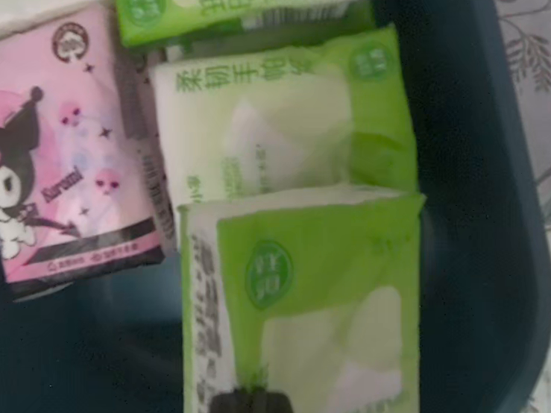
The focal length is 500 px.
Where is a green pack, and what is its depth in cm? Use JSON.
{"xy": [292, 117], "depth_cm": 13.5}
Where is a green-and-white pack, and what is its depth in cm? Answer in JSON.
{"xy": [292, 285], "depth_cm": 9.2}
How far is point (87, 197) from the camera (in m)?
0.142
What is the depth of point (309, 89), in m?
0.135
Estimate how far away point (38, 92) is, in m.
0.144
